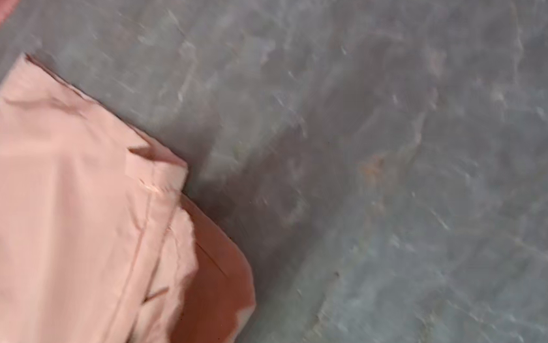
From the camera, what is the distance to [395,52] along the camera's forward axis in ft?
1.069

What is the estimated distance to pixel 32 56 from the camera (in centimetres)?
45.7

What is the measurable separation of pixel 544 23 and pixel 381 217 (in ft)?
0.472

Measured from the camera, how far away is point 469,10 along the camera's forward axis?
32.0cm

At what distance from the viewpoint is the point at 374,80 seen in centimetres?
32.3

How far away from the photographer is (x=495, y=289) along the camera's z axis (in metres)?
0.258

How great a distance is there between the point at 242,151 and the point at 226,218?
5.0 centimetres

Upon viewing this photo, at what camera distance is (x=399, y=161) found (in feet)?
0.982

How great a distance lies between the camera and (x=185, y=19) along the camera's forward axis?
400mm

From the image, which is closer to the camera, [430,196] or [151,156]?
[430,196]

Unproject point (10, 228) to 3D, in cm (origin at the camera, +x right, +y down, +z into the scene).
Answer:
(-24.3, 4.9, 37.0)

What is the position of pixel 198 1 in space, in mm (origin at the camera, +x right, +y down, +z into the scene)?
(-70, -139, 402)

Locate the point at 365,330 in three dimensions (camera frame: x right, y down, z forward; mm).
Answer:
(54, 91, 270)

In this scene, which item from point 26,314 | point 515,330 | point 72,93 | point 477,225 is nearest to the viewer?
point 515,330

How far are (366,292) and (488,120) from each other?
0.397 ft

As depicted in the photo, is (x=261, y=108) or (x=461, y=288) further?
(x=261, y=108)

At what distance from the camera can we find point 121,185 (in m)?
0.346

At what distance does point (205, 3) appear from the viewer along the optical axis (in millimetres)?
399

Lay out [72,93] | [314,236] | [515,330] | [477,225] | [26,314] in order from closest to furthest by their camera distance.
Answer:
[515,330] < [477,225] < [314,236] < [26,314] < [72,93]

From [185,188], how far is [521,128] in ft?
0.730

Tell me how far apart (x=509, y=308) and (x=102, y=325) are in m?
0.262

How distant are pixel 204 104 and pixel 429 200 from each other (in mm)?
183

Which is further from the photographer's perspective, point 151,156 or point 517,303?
point 151,156
